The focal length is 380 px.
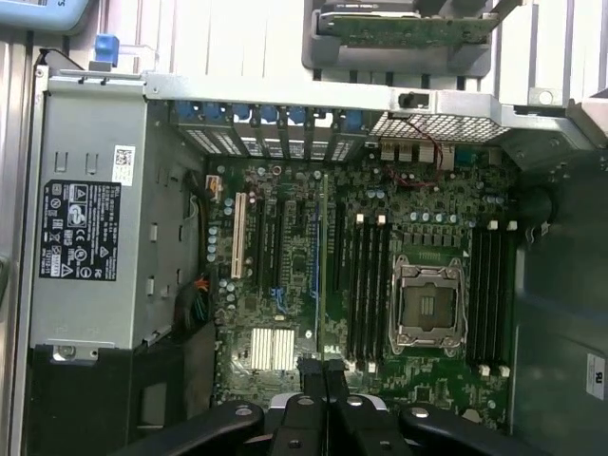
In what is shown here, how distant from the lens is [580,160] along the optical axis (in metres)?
0.285

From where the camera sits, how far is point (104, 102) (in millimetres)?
242

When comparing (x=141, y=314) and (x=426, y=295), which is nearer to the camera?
(x=141, y=314)

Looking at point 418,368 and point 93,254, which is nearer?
point 93,254

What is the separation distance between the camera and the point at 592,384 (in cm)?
28.1

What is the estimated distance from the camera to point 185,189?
0.338 metres

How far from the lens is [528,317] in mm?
369

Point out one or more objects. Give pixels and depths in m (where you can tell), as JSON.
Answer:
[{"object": "ram", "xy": [323, 275]}, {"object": "motherboard", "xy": [286, 286], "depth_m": 0.389}]

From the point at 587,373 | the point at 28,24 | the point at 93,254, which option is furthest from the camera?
the point at 28,24

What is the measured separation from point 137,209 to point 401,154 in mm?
254

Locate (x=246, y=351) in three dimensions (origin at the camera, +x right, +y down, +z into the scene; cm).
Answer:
(-5.9, 12.4, 38.6)

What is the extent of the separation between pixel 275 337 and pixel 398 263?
0.147 m

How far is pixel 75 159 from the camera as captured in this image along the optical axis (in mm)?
242

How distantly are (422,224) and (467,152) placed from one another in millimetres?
86

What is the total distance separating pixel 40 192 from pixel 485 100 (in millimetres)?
296

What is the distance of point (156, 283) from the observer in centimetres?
28.0

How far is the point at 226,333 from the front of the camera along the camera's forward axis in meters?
0.387

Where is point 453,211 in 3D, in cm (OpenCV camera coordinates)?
(15.8, -2.2, 39.2)
